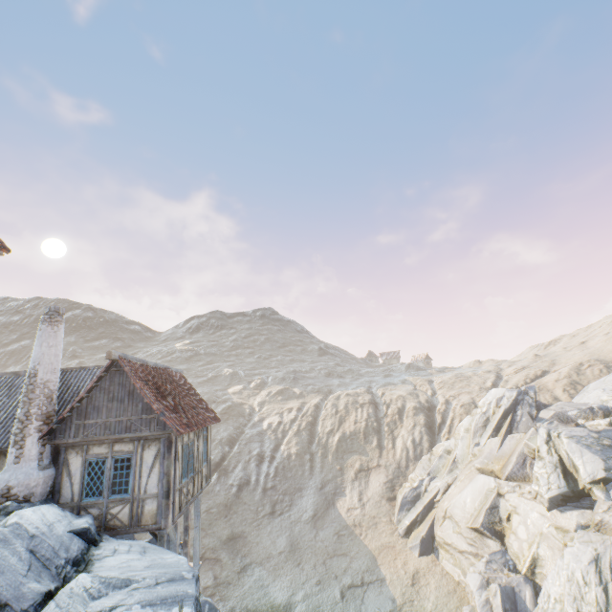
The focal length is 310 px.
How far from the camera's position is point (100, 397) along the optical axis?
37.1 ft

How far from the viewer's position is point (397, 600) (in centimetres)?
1964

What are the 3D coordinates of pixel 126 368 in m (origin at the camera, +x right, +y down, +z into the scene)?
(-6.68, 2.33, 11.40)

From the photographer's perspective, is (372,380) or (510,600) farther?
(372,380)

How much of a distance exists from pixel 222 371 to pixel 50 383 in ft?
212

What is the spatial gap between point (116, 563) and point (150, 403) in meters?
4.56

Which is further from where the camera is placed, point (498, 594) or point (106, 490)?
point (498, 594)

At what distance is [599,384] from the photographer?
97.8ft

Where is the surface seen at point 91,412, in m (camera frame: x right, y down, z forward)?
(-7.82, 3.88, 11.14)

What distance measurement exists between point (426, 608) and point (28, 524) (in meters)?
22.1

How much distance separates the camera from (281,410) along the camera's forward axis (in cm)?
5125

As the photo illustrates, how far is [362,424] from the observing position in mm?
42656

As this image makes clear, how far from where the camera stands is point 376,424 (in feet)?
139

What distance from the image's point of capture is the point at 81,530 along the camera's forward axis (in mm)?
8789

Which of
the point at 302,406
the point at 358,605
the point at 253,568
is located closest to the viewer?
the point at 358,605

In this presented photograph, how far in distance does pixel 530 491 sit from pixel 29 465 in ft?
90.0

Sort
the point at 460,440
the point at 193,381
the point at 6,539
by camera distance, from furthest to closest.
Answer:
the point at 193,381
the point at 460,440
the point at 6,539

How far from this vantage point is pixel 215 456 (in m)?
38.2

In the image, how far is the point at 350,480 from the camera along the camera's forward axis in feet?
109

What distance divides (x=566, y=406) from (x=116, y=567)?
30.1 metres

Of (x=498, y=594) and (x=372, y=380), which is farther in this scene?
(x=372, y=380)

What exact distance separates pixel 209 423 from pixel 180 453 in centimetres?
348

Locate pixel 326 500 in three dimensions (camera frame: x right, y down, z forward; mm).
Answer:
(2080, 19684, 30953)
